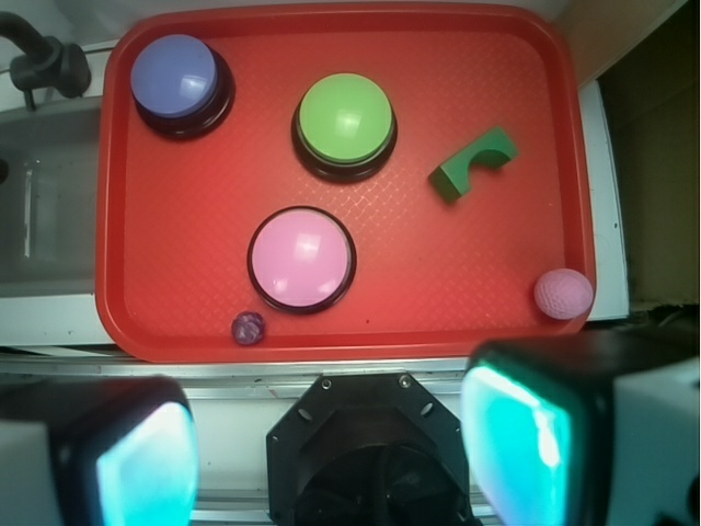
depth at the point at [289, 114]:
31.1 cm
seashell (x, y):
not in frame
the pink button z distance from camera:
26.7 cm
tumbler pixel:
tumbler not visible
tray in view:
yes
